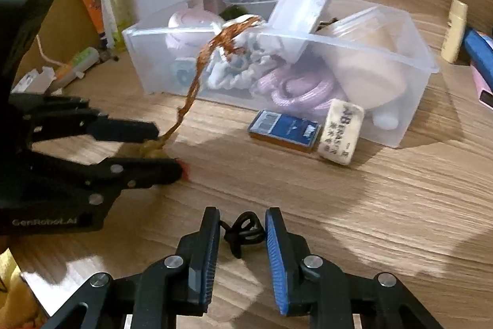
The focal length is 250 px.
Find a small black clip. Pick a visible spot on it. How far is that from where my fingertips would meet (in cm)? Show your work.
Where the fingertips would meet: at (241, 223), depth ≈ 12.9 cm
Small black clip: at (244, 228), depth ≈ 12.1 cm
Ahead = object depth - fingertip depth = 12.1 - 12.9 = -0.8 cm
Right of the fingertips ≈ 0.1 cm
Down from the fingertips ≈ 0.1 cm
Straight-line distance = √(ahead² + right² + down²) = √((-0.8)² + 0.1² + 0.1²) = 0.8 cm
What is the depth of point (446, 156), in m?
0.15
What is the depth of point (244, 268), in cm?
11.9
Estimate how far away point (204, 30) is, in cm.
16.0
